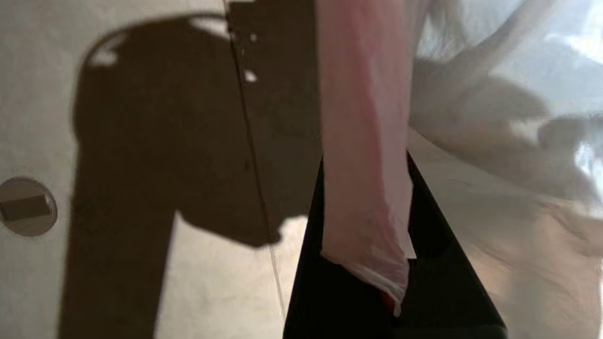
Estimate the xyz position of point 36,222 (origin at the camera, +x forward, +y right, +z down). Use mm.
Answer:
(397, -244, 48)

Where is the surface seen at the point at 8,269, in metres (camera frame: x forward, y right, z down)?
(0.413, -0.279, 0.095)

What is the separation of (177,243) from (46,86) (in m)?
0.17

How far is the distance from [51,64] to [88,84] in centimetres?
3.4

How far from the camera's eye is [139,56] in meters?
0.35

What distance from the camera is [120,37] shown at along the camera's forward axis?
1.124 feet

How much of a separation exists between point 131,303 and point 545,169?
392mm

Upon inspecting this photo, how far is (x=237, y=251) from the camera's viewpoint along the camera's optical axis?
1.274 ft

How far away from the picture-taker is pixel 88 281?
41.1 centimetres

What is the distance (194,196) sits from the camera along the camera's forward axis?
1.235 ft

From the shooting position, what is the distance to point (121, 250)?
39.9 centimetres

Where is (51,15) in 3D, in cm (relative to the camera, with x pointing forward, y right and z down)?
(34.2, -20.4, -12.6)

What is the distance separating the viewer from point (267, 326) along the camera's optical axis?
16.07 inches

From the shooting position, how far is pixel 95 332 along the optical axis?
1.398 feet

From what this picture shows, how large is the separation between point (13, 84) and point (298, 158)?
0.25 metres

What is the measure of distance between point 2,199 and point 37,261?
0.218 feet

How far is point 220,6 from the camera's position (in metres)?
0.33

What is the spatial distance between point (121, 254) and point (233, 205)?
0.12 m
